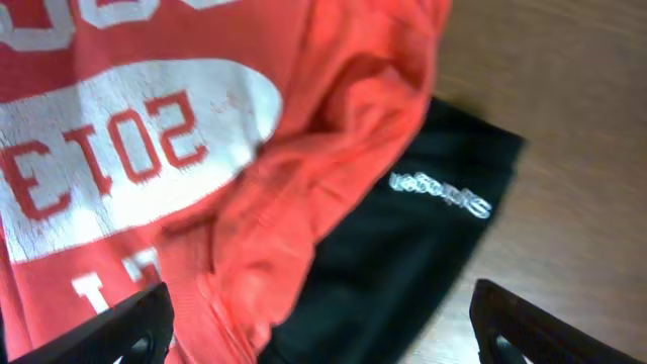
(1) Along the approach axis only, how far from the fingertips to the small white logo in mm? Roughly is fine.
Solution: 75
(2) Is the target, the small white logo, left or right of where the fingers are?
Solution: right
